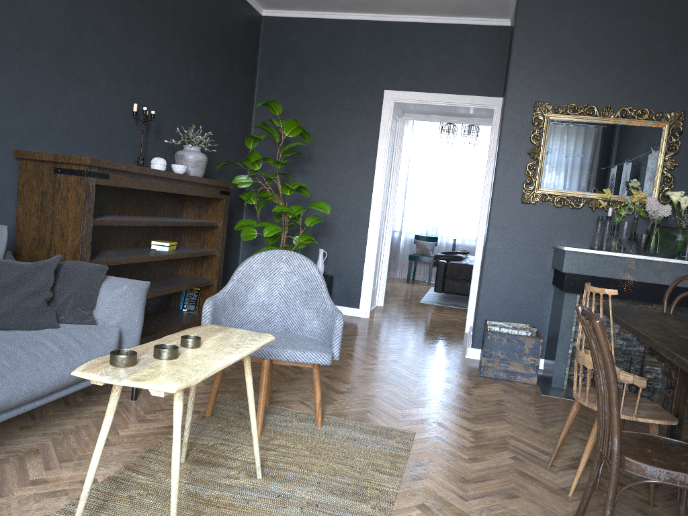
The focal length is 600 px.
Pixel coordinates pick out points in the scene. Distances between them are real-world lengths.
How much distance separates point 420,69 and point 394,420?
3.90 meters

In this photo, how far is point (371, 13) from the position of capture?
230 inches

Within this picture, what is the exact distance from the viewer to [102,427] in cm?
168

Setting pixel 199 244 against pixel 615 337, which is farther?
pixel 199 244

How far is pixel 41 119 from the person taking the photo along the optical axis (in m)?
3.32

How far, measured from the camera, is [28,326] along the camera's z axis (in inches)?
94.2

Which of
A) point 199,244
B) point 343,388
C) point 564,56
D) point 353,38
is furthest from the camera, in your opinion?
point 353,38

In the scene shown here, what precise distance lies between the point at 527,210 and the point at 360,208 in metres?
1.91

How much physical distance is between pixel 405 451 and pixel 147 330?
2.17 meters

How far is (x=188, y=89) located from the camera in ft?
15.9

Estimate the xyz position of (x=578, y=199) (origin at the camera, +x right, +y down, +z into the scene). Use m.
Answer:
(1.76, -0.51, 4.46)

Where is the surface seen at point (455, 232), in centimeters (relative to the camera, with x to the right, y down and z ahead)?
(202, -63, 1073)

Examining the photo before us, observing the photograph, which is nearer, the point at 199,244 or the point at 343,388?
the point at 343,388

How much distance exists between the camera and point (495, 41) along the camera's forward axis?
18.5ft

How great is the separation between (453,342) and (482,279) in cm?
84

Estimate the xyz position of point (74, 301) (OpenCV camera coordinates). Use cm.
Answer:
(-119, 15, 262)

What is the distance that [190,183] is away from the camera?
13.8 feet

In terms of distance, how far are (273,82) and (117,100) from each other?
96.8 inches

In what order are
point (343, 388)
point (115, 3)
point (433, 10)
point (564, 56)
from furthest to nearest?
point (433, 10) → point (564, 56) → point (115, 3) → point (343, 388)

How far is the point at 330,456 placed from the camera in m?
2.52

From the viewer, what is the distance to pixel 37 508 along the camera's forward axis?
74.1 inches

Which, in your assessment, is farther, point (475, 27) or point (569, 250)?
point (475, 27)

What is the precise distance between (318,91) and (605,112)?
281cm
